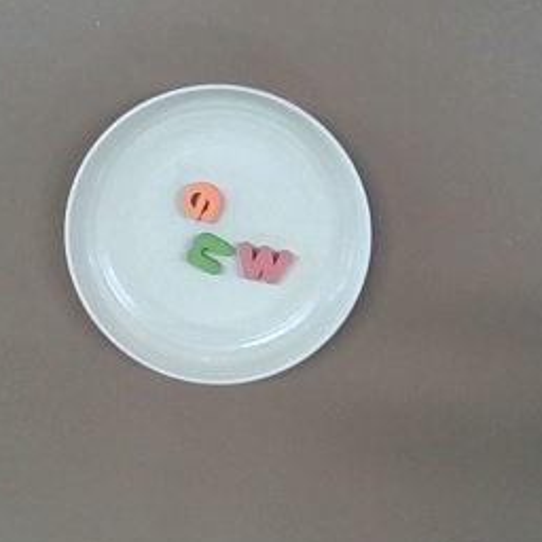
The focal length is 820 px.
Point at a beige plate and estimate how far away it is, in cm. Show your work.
Position in the image: (136, 312)
Edges: (64, 235), (371, 235)
Apparent size = 371 - 64 = 307 px
Physical size ~ 20.0 cm
Distance from the camera = focal length * physical size / apparent size = 820 * 20.0 / 307 = 53.4 cm
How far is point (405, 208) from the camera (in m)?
0.552
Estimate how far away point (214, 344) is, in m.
0.568
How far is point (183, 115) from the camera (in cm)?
52.8
